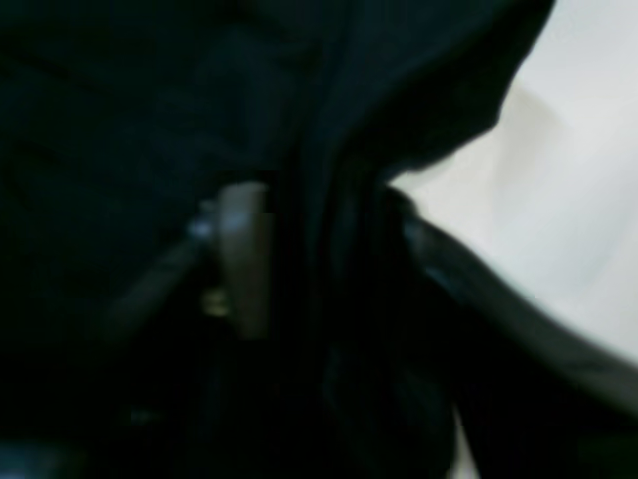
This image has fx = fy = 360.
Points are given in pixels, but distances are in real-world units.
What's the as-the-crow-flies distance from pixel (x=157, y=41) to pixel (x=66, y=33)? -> 1.2 inches.
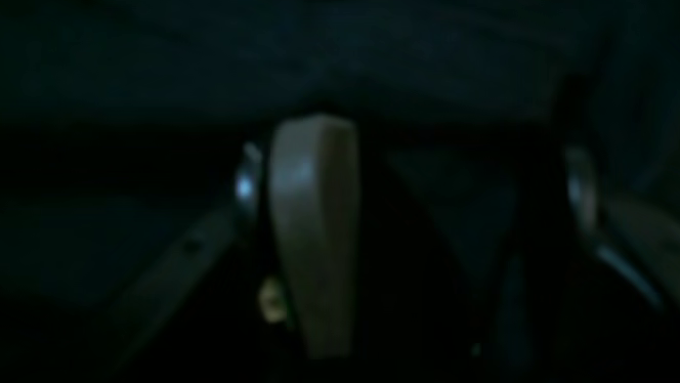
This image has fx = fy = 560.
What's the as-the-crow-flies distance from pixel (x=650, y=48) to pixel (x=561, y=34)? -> 0.8 inches.
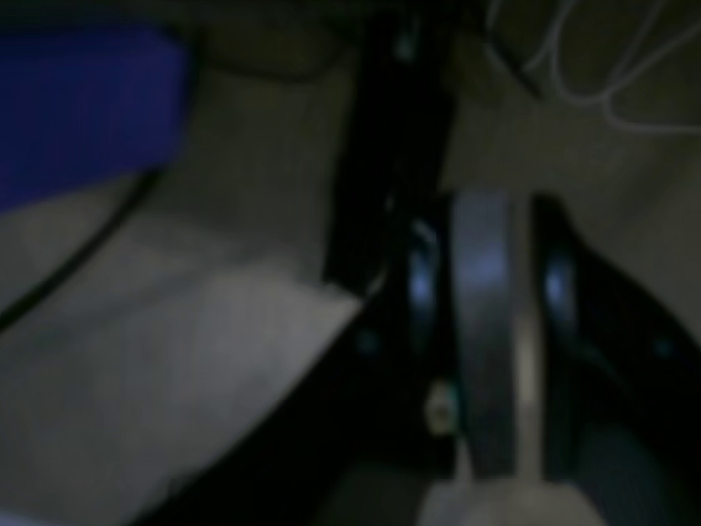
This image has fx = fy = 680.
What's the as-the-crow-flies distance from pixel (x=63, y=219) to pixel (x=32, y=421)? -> 14.4 inches.
